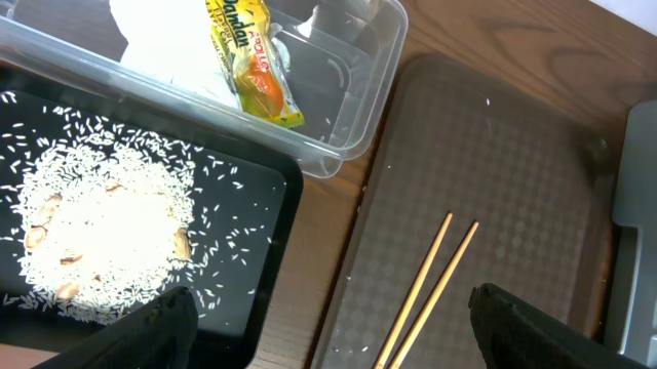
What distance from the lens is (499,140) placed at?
381 millimetres

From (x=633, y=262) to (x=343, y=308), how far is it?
0.34 metres

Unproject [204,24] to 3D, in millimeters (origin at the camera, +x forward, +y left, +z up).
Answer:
(259, 99, 127)

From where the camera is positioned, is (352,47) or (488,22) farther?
(488,22)

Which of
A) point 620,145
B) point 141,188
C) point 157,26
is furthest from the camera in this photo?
point 620,145

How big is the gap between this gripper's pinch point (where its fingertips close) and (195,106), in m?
0.18

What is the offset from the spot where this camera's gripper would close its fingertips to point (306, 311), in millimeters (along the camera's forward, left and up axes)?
(223, 23, -87)

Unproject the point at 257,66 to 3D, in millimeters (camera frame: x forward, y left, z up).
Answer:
(284, 63, 102)

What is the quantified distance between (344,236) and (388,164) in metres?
0.09

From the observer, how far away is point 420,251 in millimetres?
347

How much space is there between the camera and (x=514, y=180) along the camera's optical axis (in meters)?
0.38

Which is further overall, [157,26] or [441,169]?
[441,169]

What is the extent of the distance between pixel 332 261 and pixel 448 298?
0.13 meters

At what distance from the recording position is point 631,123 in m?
0.43

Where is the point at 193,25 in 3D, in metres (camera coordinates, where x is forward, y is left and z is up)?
(0.261, 0.108, 0.126)

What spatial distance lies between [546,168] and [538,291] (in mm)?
144

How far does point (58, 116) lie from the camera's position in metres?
0.28

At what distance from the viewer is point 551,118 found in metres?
0.40

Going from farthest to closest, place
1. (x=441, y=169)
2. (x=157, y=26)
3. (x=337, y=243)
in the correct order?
1. (x=441, y=169)
2. (x=337, y=243)
3. (x=157, y=26)

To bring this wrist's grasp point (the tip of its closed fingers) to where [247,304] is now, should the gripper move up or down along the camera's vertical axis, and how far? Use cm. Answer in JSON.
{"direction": "down", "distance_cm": 7.5}

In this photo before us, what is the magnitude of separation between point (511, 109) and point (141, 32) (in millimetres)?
385

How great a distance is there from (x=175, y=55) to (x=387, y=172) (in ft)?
0.73

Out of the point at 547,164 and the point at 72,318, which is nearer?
the point at 72,318

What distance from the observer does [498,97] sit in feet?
1.26

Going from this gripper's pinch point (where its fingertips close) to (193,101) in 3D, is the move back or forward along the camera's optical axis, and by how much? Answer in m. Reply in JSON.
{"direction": "forward", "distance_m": 0.118}

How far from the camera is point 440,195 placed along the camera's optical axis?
0.36 meters

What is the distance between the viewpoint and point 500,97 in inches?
15.10
